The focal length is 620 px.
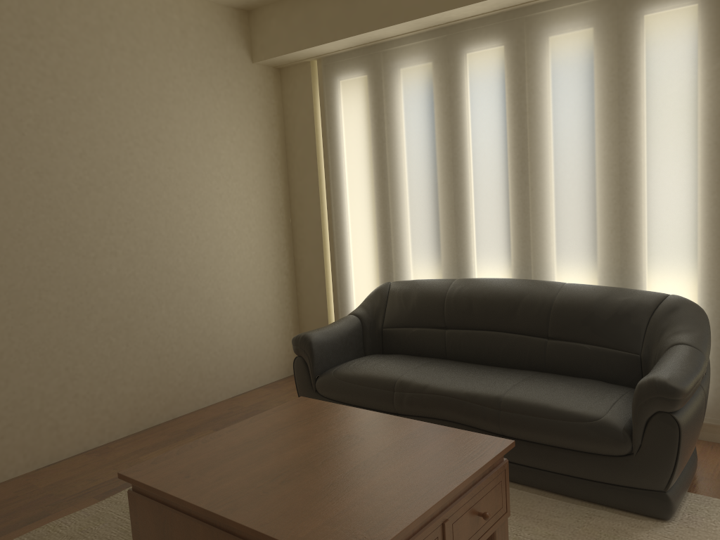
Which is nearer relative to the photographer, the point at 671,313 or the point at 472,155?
the point at 671,313

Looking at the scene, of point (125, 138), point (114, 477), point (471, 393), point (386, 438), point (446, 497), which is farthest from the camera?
point (125, 138)

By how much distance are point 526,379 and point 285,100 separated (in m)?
3.13

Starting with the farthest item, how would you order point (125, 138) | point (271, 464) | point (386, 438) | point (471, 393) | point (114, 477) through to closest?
point (125, 138), point (114, 477), point (471, 393), point (386, 438), point (271, 464)

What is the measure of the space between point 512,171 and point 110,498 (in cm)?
304

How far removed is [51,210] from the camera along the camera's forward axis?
12.3 ft

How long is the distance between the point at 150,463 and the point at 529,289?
2310 mm

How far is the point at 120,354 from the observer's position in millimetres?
4136

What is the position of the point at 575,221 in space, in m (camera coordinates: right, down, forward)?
(1.32, -0.30, 3.81)

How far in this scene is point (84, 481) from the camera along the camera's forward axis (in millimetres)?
3517

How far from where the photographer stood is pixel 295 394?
4848mm

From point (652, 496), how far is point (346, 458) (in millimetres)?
1390

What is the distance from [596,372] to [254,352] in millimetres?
2714

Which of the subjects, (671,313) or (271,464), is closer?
(271,464)

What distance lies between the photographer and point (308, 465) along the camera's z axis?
2404mm

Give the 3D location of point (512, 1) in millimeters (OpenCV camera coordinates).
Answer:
(912, -1611, 3734)

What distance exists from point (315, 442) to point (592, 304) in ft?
5.82

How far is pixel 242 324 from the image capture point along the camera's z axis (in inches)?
195

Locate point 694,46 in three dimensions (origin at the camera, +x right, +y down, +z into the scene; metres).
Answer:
(1.77, -1.19, 3.31)

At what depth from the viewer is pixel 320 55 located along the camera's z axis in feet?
15.8

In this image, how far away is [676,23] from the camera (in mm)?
3344

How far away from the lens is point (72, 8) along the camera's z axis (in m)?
3.83

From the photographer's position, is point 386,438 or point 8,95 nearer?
point 386,438
